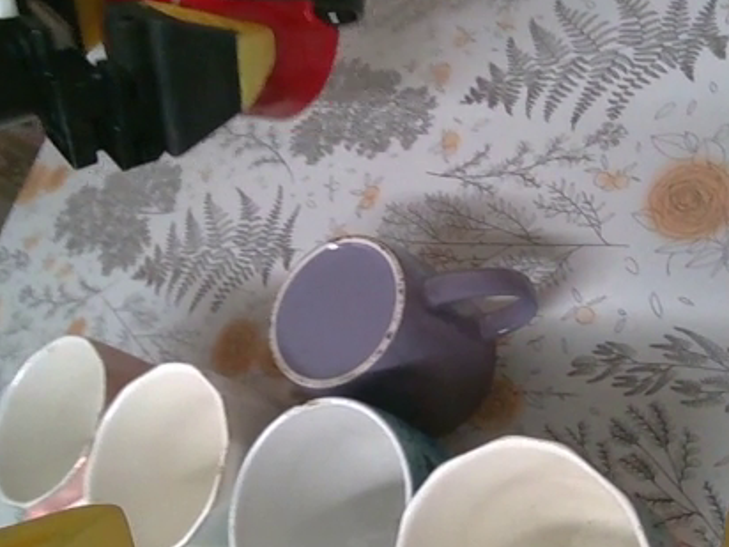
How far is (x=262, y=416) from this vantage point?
30.6cm

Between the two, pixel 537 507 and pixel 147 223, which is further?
pixel 147 223

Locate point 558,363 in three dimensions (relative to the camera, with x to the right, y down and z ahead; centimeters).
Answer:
(9.6, 4.5, 33.7)

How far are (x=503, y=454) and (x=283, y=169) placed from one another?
33.2 cm

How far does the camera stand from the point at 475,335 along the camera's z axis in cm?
33.4

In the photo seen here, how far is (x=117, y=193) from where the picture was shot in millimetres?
610

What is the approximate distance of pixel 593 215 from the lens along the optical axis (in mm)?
358

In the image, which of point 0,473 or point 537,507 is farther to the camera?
point 0,473

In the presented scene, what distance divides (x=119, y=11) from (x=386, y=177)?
0.21 metres

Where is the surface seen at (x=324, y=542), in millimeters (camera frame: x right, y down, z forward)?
(-17, 115, 299)

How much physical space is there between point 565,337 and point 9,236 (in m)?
0.56

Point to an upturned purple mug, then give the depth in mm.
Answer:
[361,315], 304 mm

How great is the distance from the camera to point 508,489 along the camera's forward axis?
0.24 meters

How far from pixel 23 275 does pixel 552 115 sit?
0.49 m

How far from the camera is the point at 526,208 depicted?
1.256 ft

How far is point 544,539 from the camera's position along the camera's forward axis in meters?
0.28

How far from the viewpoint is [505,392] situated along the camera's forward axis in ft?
1.14

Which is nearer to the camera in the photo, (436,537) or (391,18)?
(436,537)

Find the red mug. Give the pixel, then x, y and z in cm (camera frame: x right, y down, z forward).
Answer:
[305, 59], at (-2.6, -9.6, 31.3)
